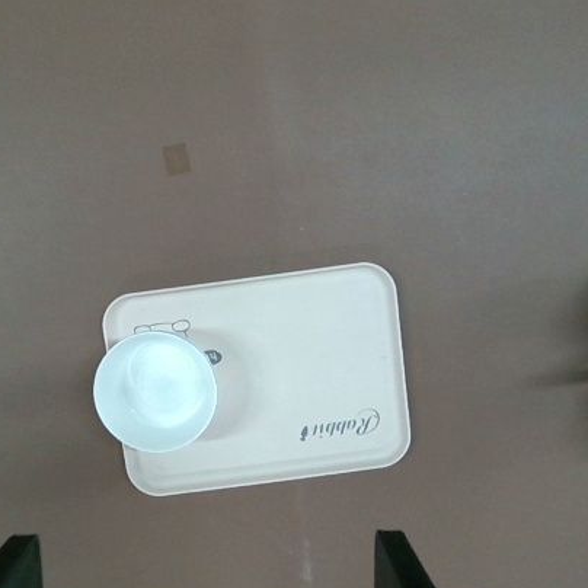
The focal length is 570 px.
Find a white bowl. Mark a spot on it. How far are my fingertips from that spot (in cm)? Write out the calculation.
Where the fingertips would meet: at (210, 542), depth ≈ 16.4 cm
White bowl: at (156, 380), depth ≈ 58.1 cm
Ahead = object depth − fingertip depth = 58.1 − 16.4 = 41.7 cm
Right of the fingertips ≈ -8.2 cm
Down from the fingertips ≈ -1.0 cm
Straight-line distance = √(ahead² + right² + down²) = √(41.7² + (-8.2)² + (-1.0)²) = 42.5 cm
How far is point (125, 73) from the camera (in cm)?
56.0
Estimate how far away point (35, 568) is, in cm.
14.7
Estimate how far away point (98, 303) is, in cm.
58.9
